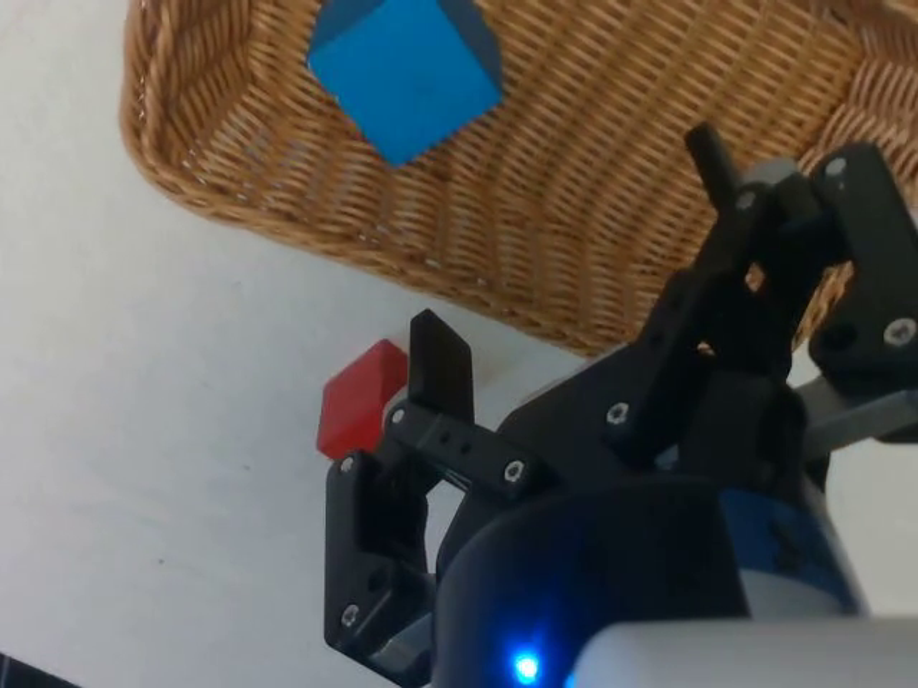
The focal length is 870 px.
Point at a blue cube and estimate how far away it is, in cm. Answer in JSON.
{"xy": [409, 68], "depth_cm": 29.7}
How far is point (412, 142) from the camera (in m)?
0.316
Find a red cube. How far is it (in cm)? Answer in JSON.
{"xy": [359, 393], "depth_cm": 44.7}
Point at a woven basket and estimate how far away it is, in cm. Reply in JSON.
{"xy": [552, 218], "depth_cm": 40.1}
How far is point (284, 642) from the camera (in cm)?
65.0
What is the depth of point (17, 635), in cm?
63.8
